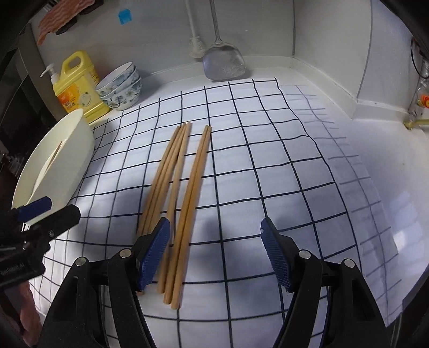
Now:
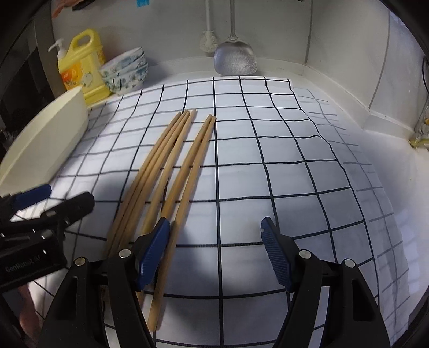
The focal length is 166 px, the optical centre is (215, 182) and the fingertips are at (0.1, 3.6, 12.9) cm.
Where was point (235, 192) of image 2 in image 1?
[232, 197]
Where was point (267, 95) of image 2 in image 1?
[256, 98]
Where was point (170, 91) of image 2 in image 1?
[167, 105]
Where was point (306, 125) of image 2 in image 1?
[293, 125]
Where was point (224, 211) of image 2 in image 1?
[224, 213]
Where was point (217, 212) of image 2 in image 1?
[218, 214]
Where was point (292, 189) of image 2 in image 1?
[279, 189]
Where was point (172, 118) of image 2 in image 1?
[172, 132]
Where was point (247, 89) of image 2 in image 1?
[237, 94]
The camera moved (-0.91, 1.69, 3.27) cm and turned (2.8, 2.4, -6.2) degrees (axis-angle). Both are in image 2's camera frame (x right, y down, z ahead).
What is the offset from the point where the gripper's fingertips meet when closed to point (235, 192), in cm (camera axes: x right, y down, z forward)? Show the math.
In image 1: (232, 197)
Lens distortion: small
Without the rotation = (232, 197) rotated by (-2.8, -2.4, 6.2) degrees = (223, 207)
Shift in y = 207 - 192 = 15 px
Pixels from centre = 207 - 182 = 25 px
Depth = (focal length * move down - pixels from centre * move ahead) / shift = (166 * 1.69 - 25 * 3.27) / 15 = (280.54 - 81.75) / 15 = 198.79 / 15 = 13.3 cm
Right of the camera = (x - centre x) * depth / focal length = (235 - 215) * 13.3 / 166 = 1.6 cm
Down from the camera = (y - centre y) * depth / focal length = (192 - 182) * 13.3 / 166 = 0.8 cm
From the fingertips = (right, down, depth) - fingertips = (1.6, 0.8, 13.3) - (0.1, 3.6, 12.9) = (1.5, -2.8, 0.4) cm
Is that point where the fingertips would close? no
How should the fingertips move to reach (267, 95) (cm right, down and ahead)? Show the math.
In image 1: (256, 98)
Lens distortion: too large to triangulate
Depth ≈ 23.9 cm
Right of the camera ≈ 8.8 cm
Down from the camera ≈ -14.6 cm
From the fingertips = (right, down, depth) - fingertips = (8.8, -14.6, 23.9) - (0.1, 3.6, 12.9) = (8.7, -18.2, 11.0) cm
Is that point where the fingertips would close? no
